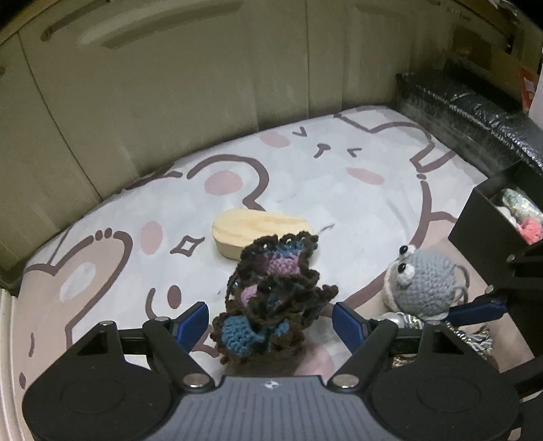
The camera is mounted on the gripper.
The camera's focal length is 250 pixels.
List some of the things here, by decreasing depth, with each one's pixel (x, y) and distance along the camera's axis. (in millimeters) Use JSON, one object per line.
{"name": "wooden block", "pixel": [235, 229], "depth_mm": 220}
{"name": "gray crocheted toy", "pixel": [422, 284], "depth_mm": 139}
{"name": "brown blue crocheted toy", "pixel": [273, 295], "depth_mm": 134}

